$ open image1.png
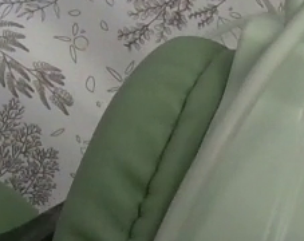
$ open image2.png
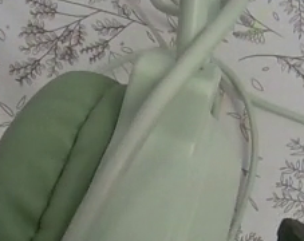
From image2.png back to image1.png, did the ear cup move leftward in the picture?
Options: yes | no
no

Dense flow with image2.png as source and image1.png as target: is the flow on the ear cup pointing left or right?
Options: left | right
right

